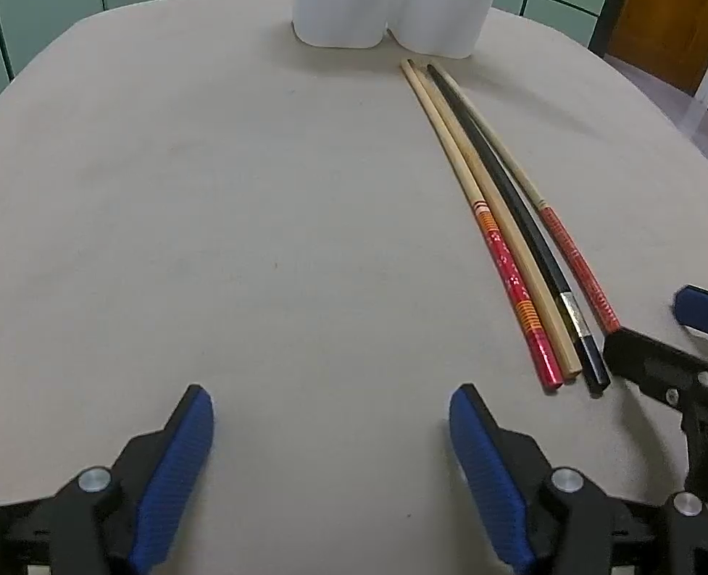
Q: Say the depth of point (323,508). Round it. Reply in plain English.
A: Somewhere near 4 inches.
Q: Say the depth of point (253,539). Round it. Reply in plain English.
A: Somewhere near 4 inches.
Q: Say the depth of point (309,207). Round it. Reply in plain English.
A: Somewhere near 7 inches.
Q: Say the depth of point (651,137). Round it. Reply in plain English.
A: Somewhere near 11 inches.
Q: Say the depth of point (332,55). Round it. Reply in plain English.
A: Somewhere near 11 inches.
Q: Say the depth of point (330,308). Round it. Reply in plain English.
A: Somewhere near 6 inches.
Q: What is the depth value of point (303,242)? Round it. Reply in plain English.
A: Maybe 6 inches.
